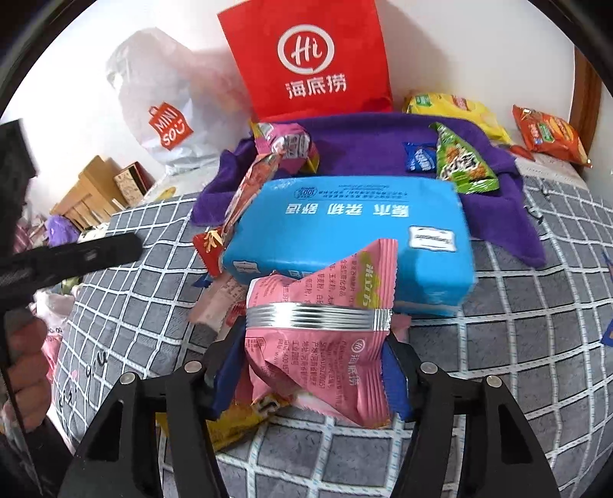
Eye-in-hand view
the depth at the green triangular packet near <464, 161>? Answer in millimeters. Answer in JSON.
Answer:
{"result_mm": 175}
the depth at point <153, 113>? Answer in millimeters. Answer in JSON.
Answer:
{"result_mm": 300}
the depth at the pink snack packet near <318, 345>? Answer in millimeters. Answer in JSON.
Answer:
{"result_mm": 86}
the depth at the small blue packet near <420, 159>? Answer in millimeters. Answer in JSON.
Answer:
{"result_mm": 233}
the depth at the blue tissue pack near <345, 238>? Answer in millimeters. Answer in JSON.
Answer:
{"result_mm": 132}
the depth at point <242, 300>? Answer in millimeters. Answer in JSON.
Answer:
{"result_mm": 166}
